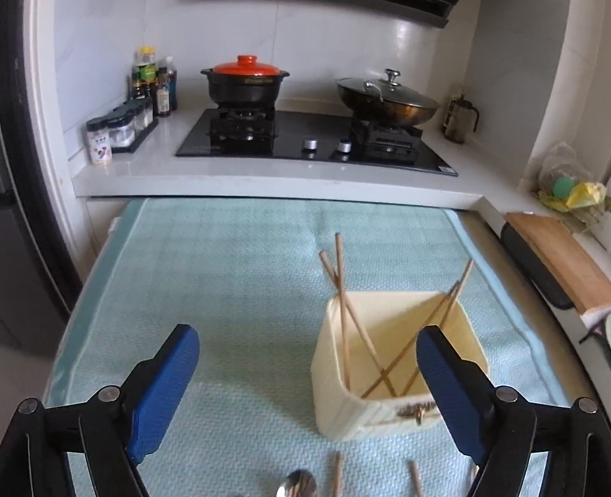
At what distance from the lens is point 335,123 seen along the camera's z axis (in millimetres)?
1017

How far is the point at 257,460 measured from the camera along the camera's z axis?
290 mm

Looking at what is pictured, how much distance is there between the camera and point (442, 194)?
725mm

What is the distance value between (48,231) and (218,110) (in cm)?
56.6

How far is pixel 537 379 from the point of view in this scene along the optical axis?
1.271 feet

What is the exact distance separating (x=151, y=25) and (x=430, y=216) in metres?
1.123

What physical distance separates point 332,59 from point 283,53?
7.16 inches

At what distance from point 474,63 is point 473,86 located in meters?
0.102

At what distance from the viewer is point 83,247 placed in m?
0.665

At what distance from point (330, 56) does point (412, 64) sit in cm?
32.8

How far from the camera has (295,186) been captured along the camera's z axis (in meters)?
0.675

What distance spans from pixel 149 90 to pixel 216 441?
1019 mm

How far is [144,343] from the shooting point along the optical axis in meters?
0.381

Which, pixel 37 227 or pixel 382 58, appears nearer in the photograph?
pixel 37 227

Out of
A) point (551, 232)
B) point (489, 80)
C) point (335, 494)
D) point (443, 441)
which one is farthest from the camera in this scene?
point (489, 80)

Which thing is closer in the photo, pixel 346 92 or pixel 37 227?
pixel 37 227

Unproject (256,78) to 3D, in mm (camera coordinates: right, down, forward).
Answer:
(-127, -441, 732)

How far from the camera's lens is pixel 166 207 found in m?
0.624

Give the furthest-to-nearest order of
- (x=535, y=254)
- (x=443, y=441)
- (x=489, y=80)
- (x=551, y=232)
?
(x=489, y=80), (x=551, y=232), (x=535, y=254), (x=443, y=441)

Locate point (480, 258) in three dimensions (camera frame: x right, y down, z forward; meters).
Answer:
(0.386, 0.024, 0.623)

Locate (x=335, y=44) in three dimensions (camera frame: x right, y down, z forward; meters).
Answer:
(0.110, -0.741, 0.974)

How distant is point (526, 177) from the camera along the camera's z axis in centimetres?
81.5

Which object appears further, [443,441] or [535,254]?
[535,254]
